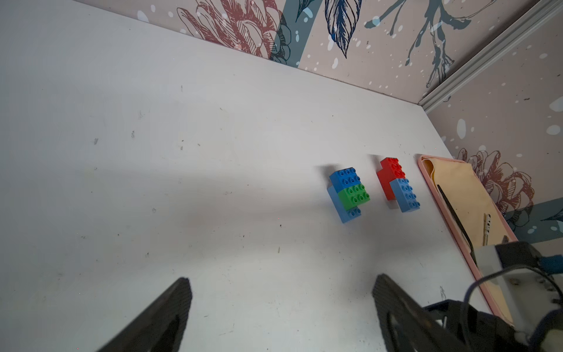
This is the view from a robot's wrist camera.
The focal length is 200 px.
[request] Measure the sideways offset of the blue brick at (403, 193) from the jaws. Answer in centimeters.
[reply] 24.7 cm right
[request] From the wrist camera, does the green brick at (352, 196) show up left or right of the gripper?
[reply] right
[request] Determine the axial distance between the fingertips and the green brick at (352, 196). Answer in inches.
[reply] about 8.7 in
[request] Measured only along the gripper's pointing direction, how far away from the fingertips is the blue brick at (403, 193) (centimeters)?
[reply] about 27.2 cm
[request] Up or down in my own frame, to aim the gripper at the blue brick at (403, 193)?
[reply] down
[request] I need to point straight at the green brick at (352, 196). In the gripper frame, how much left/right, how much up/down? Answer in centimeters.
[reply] 12.4 cm right, 9.8 cm down
